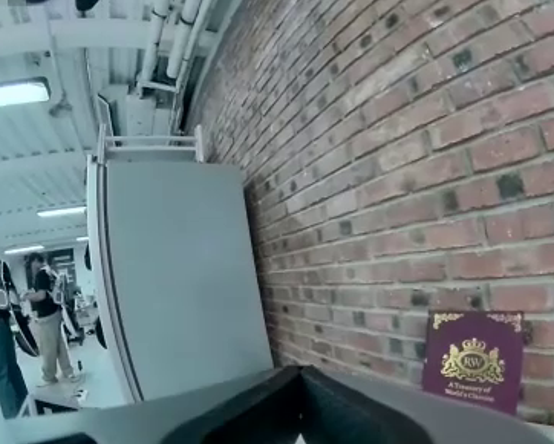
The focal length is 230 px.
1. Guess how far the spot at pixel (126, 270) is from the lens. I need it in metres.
Around 0.646 metres.
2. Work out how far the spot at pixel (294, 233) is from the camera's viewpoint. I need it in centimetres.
Around 74.5 centimetres.
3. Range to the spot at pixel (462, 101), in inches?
Around 11.8 inches.
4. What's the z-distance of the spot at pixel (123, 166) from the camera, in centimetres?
Around 70.6 centimetres.
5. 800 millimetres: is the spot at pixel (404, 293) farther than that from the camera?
No.
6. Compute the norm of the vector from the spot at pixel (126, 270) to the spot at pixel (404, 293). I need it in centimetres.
Around 76.8 centimetres.
